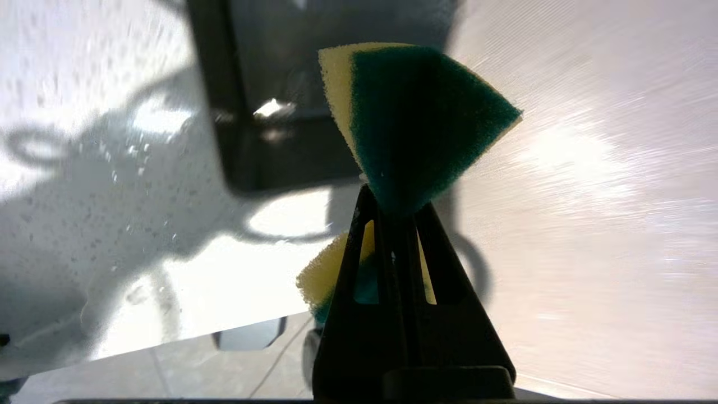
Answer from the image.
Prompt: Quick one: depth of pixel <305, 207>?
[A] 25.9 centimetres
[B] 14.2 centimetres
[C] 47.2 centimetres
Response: A

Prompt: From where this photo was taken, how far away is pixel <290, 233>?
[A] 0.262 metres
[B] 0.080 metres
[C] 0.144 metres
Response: A

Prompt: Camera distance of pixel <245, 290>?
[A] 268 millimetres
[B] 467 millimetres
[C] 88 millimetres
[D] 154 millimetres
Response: A

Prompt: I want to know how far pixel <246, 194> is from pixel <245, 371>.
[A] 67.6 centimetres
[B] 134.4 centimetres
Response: B

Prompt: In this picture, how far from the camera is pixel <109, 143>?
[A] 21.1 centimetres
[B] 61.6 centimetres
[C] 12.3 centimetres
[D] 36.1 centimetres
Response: A

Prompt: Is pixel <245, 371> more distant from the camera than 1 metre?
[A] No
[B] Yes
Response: B

